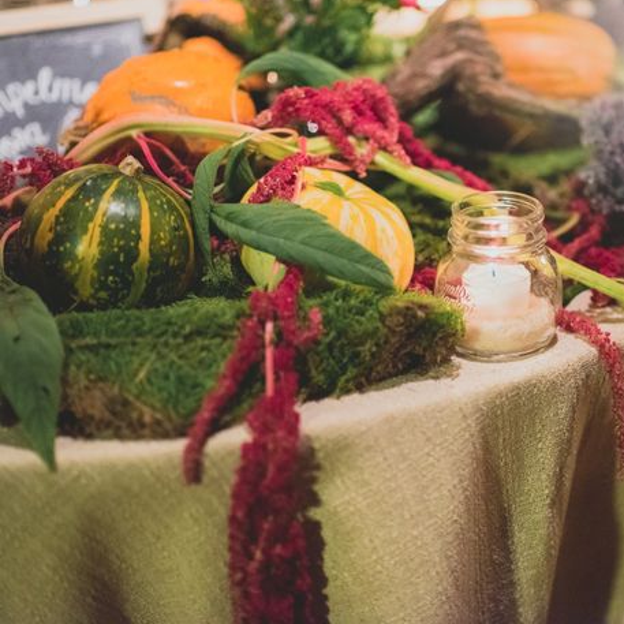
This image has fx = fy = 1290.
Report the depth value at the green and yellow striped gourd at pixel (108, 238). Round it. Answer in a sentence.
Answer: The green and yellow striped gourd at pixel (108, 238) lies at roughly 95 cm from the camera.
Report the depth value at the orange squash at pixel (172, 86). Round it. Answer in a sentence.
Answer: The orange squash at pixel (172, 86) lies at roughly 115 cm from the camera.
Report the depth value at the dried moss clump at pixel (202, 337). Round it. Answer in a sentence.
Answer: The dried moss clump at pixel (202, 337) lies at roughly 91 cm from the camera.
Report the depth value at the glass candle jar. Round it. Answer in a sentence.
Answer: The glass candle jar lies at roughly 98 cm from the camera.
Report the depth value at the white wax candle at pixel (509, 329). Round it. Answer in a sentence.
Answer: The white wax candle at pixel (509, 329) lies at roughly 98 cm from the camera.
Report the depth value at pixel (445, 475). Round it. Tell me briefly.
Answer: Pixel (445, 475) lies at roughly 93 cm from the camera.
